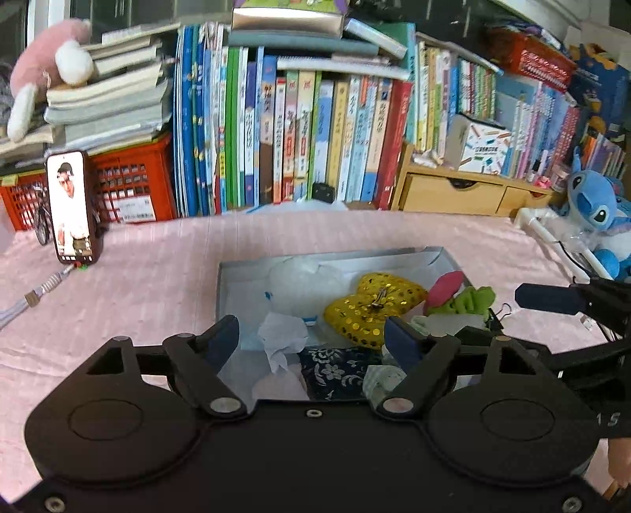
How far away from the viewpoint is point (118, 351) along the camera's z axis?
0.255ft

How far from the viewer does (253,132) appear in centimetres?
41.8

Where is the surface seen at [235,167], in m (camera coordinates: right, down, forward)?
(-0.124, -0.128, 0.444)

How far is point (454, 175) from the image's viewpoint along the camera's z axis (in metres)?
0.486

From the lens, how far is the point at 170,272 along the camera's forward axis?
347mm

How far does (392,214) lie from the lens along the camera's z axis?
0.506m

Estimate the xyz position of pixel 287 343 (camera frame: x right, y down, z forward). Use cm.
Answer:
(-2.2, 7.9, 23.8)

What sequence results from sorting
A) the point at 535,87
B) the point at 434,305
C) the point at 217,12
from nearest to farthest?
the point at 434,305 < the point at 535,87 < the point at 217,12

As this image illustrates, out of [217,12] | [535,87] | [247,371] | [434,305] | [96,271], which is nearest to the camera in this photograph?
[247,371]

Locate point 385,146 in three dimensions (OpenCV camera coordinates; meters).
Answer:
(0.120, -0.173, 0.469)

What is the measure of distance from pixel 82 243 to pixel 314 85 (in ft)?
1.352

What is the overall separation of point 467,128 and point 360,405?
1.727 feet

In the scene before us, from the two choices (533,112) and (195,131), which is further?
(533,112)

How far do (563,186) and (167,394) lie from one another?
2.647ft

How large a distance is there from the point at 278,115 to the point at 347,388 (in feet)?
1.219

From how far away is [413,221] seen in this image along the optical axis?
493mm

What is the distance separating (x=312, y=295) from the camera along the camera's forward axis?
302mm

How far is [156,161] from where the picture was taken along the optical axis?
1.169ft

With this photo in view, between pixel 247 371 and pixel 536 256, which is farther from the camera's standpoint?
pixel 536 256

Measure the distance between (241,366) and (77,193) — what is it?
0.318 m

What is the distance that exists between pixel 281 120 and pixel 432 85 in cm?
28.0

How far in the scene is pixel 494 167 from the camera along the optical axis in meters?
0.495

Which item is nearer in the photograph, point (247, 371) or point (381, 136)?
point (247, 371)
